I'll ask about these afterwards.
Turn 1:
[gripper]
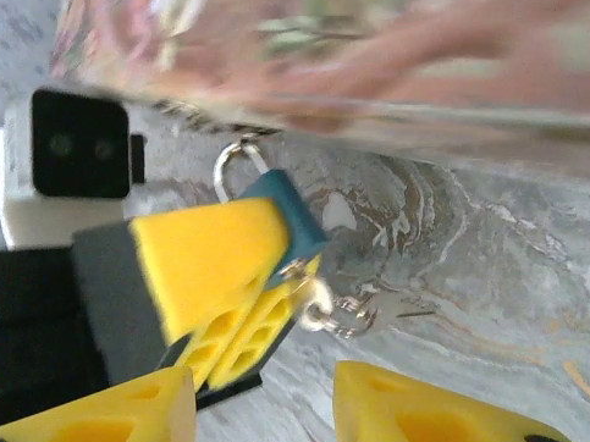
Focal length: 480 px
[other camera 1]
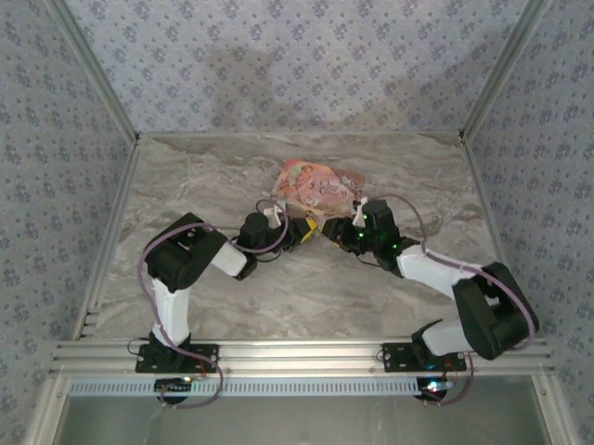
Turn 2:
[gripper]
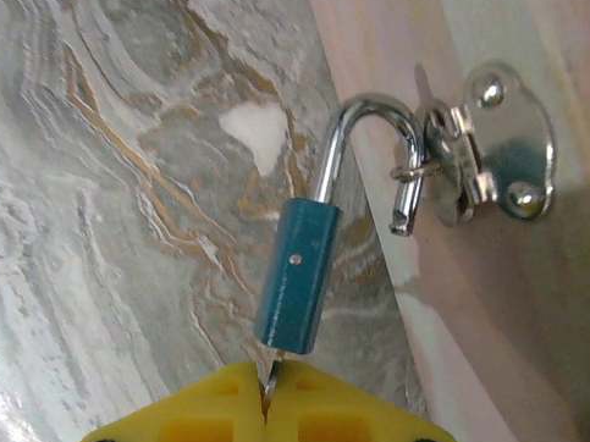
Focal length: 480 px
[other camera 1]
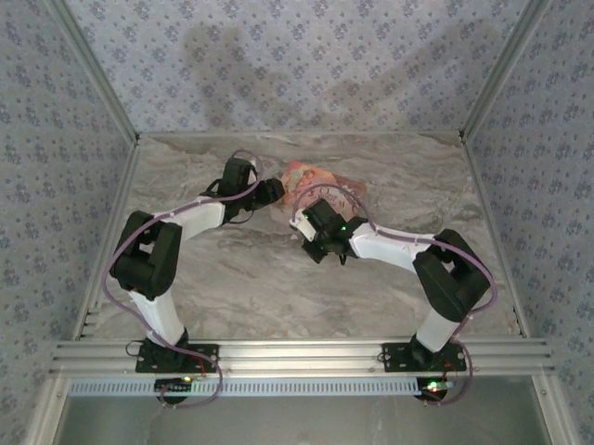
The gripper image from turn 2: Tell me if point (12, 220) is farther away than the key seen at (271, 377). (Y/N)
Y
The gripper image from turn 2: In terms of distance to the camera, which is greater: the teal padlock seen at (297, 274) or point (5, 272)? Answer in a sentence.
Of the two, the teal padlock seen at (297, 274) and point (5, 272), the farther is point (5, 272).
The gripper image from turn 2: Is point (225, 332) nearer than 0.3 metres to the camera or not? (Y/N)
Y
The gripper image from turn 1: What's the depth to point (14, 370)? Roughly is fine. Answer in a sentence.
Point (14, 370) appears at a camera distance of 0.13 metres.
